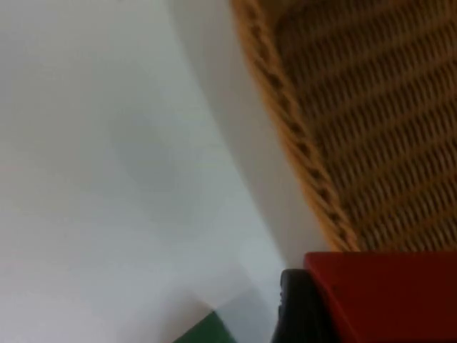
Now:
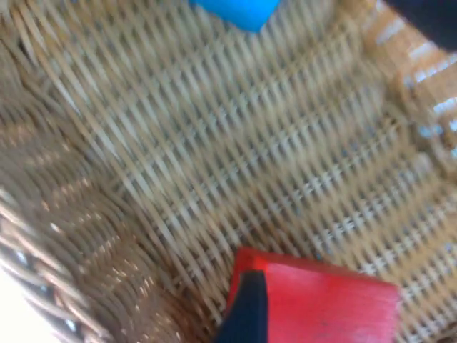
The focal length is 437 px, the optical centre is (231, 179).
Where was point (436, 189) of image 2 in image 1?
out of view
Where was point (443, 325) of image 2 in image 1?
out of view
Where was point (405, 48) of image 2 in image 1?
out of view
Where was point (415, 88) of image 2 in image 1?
out of view
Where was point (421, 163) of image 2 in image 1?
out of view
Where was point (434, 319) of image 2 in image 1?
out of view
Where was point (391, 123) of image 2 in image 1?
out of view
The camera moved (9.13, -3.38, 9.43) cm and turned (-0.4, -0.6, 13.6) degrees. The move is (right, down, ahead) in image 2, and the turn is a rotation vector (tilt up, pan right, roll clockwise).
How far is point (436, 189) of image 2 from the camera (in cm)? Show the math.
In image 1: out of view, so can't triangulate
Estimated depth ≈ 21.1 cm
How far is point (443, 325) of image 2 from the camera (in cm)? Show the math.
In image 1: out of view, so can't triangulate
Estimated depth ≈ 21.4 cm
